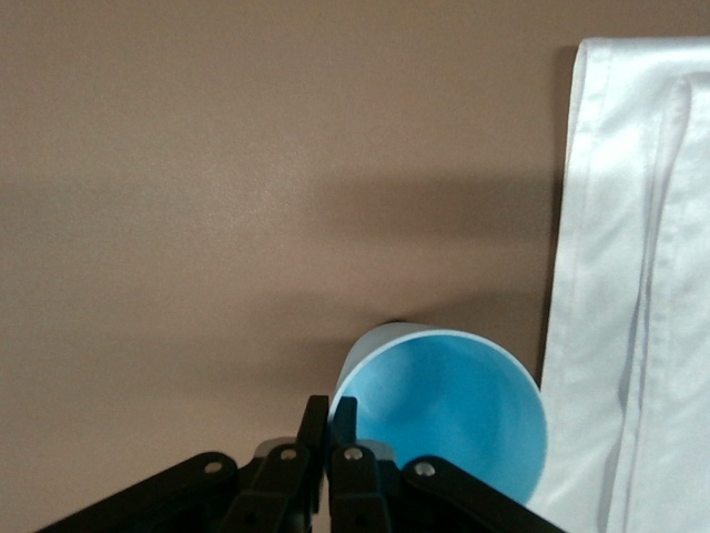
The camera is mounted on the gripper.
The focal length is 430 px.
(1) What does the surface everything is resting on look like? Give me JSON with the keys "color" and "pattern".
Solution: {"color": "brown", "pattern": "plain"}
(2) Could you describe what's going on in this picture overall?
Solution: A black gripper reaches in from the bottom edge, with its fingers at the rim of a cup that is white outside and blue inside. To the right lies a folded white cloth, and the rest of the view is a plain brownish surface with soft shadows.
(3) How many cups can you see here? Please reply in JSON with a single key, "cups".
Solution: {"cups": 1}
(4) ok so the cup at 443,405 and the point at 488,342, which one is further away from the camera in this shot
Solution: cup at 443,405
